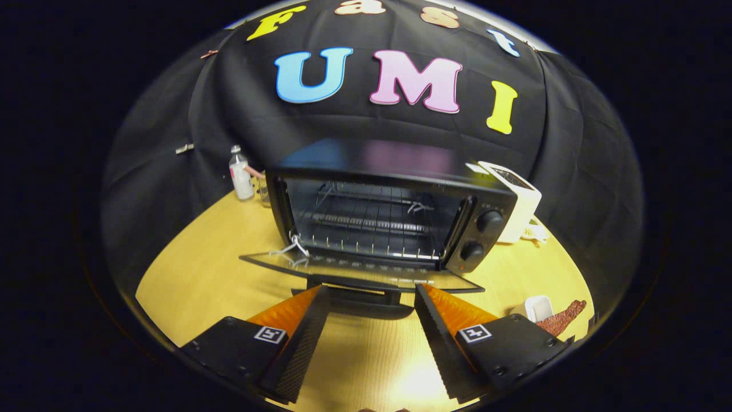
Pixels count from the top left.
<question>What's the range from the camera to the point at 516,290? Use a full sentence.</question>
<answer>Measured from the camera, the point at 516,290 is 24.7 centimetres away.</answer>
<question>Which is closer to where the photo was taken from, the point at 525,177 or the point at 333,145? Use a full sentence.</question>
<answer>From the camera's viewpoint, the closer of the point at 525,177 and the point at 333,145 is the point at 333,145.</answer>
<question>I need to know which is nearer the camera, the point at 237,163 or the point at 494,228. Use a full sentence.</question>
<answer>Between the point at 237,163 and the point at 494,228, the one closer to the camera is the point at 494,228.</answer>
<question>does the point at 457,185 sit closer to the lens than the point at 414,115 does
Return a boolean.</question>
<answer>True</answer>
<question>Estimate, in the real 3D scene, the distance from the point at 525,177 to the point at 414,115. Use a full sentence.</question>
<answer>As the crow flies, the point at 525,177 to the point at 414,115 is 71.9 centimetres.</answer>
